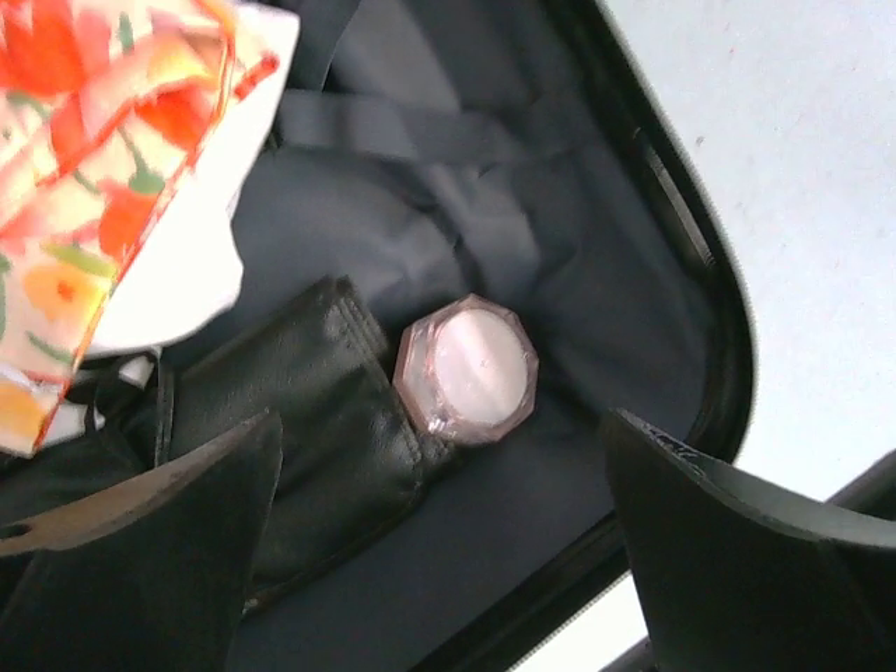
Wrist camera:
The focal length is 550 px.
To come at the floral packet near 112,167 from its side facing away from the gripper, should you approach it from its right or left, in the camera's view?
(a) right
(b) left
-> b
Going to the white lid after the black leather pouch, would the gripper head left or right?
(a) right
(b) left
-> a
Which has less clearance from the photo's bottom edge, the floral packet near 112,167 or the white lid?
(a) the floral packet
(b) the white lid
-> b
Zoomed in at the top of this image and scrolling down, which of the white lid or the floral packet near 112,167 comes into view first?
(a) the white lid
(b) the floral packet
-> b
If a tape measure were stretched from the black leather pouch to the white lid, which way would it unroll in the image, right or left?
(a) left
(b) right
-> b
